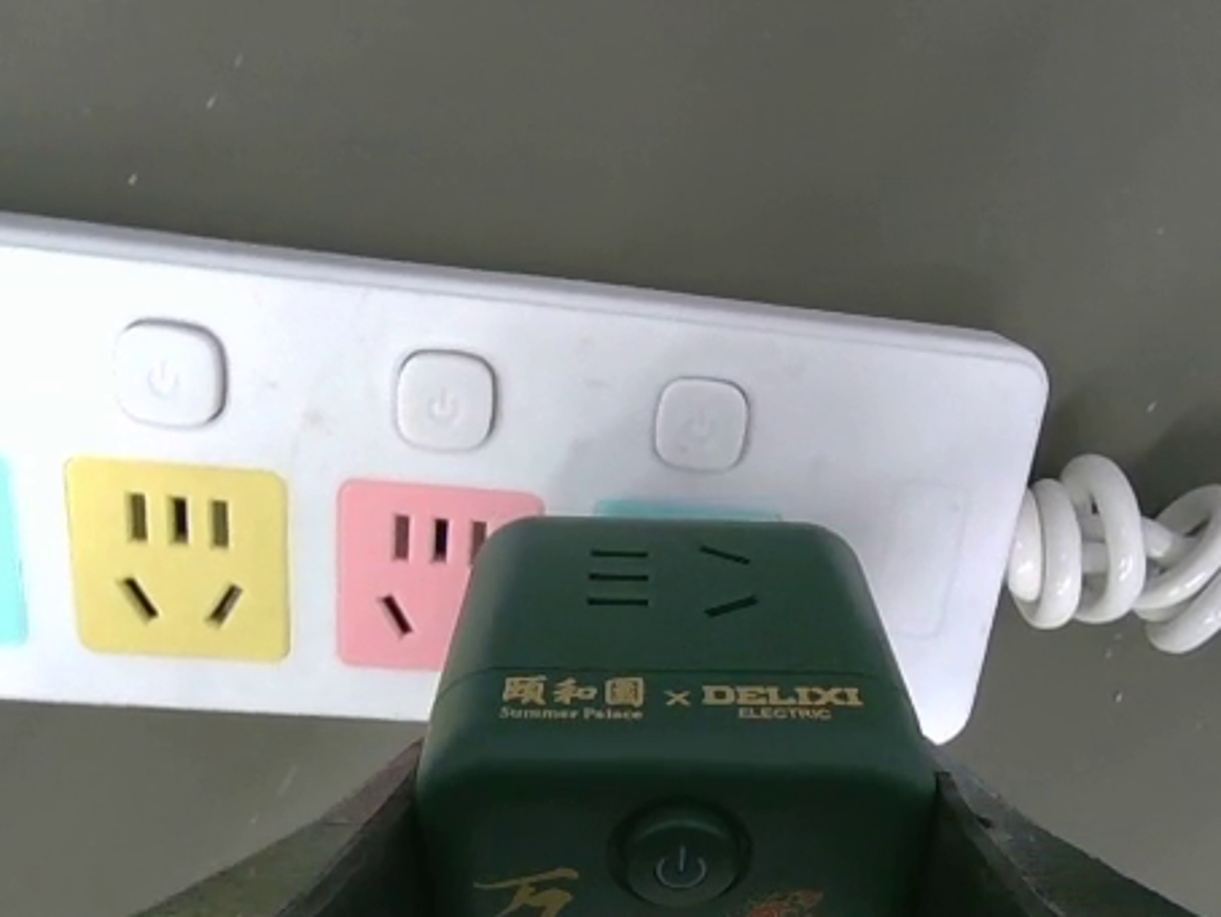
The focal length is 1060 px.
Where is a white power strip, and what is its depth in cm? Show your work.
Pixel: (165, 471)
Opposite edges: (396, 716), (449, 273)
Span in pixels = sqrt((449 - 396)**2 + (716 - 273)**2) = 446 px
True span ~ 7.5 cm
Distance from the camera = focal length * true span / span in pixels = 1060 * 7.5 / 446 = 17.8 cm
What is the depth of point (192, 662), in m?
0.18
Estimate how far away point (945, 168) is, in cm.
18.9
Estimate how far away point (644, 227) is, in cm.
18.6
